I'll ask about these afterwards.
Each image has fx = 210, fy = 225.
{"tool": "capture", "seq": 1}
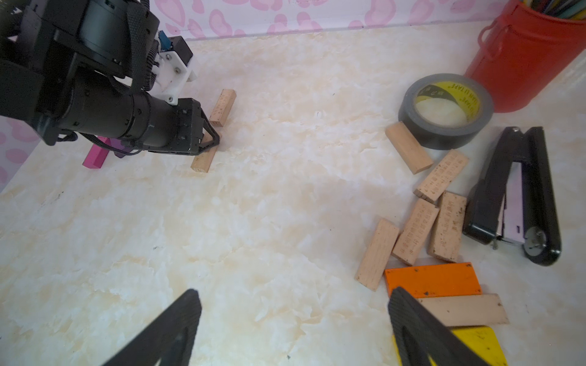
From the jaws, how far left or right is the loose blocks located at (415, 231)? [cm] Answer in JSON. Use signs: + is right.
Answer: {"right_cm": 15}
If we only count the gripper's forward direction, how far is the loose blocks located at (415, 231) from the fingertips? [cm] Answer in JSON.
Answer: {"value_cm": 14}
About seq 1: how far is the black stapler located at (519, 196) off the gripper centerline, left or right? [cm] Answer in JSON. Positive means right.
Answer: {"right_cm": 25}
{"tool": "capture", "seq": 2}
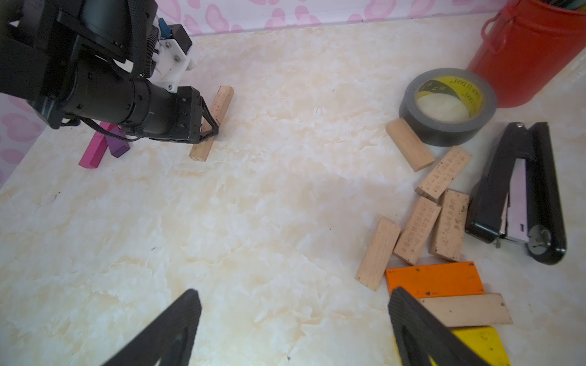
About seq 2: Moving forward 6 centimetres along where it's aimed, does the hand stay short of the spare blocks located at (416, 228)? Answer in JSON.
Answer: {"value": true}
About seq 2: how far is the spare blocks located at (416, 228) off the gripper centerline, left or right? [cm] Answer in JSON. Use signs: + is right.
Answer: {"right_cm": 15}
